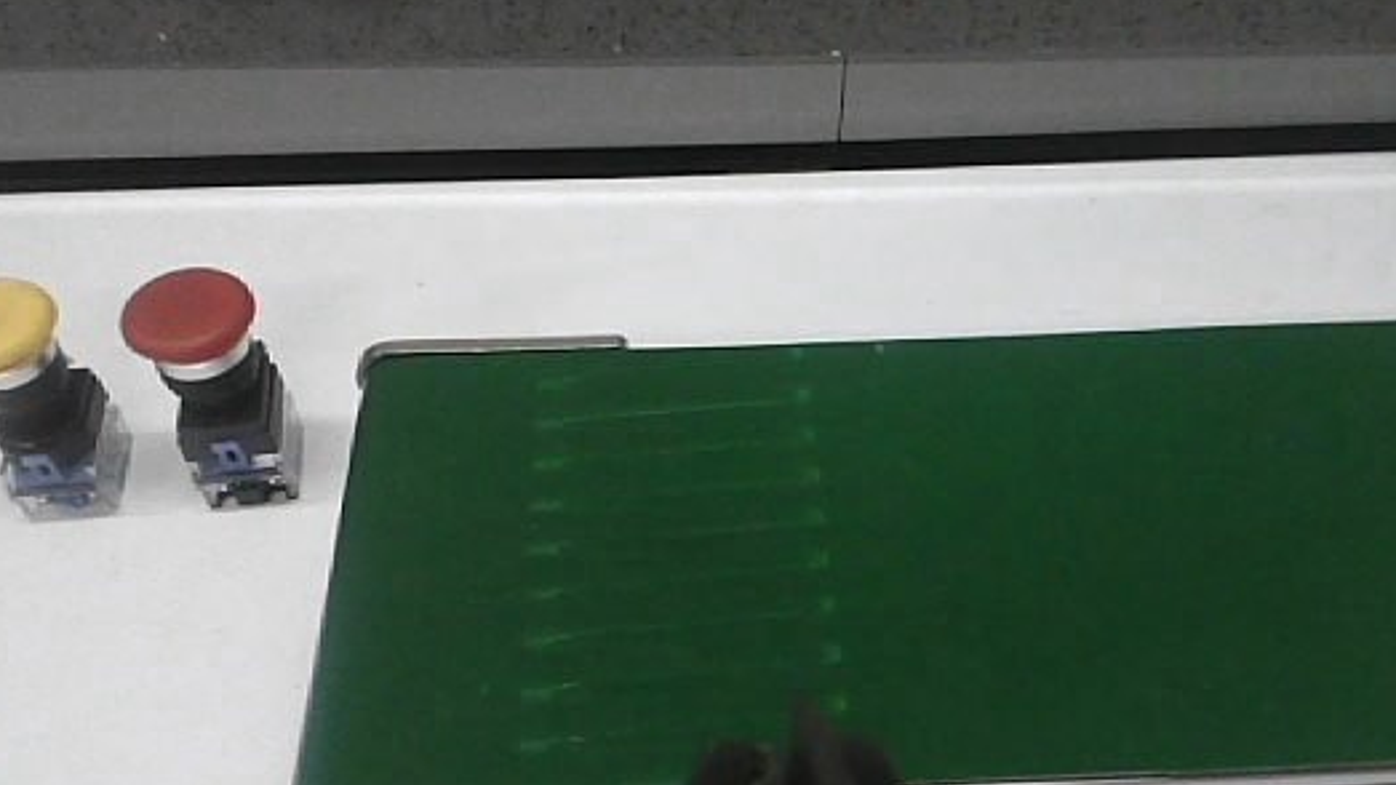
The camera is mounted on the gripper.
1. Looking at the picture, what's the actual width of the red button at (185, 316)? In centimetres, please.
3.7
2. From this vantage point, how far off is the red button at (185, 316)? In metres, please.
0.393
